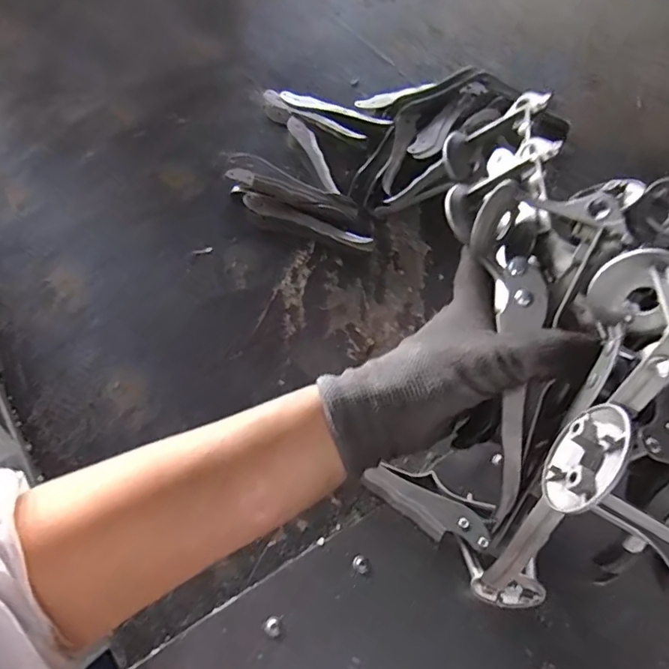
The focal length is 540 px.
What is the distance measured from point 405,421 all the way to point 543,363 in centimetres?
7.2

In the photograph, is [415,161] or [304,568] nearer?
[304,568]

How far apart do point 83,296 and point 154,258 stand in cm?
7.2

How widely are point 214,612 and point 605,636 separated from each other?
0.26 meters

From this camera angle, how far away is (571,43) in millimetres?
694

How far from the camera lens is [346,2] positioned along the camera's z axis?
30.14 inches

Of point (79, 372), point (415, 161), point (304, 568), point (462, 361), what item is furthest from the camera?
point (415, 161)

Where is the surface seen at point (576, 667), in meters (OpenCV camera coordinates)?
(0.154, 0.211, 0.346)

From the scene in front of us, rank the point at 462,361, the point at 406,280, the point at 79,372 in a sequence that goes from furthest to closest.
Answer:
the point at 406,280
the point at 79,372
the point at 462,361

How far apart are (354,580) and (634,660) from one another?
0.595 ft

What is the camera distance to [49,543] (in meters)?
0.23

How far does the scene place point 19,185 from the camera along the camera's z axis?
575mm

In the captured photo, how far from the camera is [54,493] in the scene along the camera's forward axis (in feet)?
0.85

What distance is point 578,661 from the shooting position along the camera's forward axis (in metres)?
0.35

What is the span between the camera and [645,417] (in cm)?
22.1

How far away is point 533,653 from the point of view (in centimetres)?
34.8

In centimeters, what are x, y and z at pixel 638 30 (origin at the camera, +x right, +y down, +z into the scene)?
(39.4, -39.4, 70.5)

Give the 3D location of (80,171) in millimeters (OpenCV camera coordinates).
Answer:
(-270, -173, 579)

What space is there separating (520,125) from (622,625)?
0.33 m

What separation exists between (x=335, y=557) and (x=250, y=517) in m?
0.14

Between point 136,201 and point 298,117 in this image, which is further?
point 298,117

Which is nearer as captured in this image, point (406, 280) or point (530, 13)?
point (406, 280)

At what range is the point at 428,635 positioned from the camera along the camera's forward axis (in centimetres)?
35.5
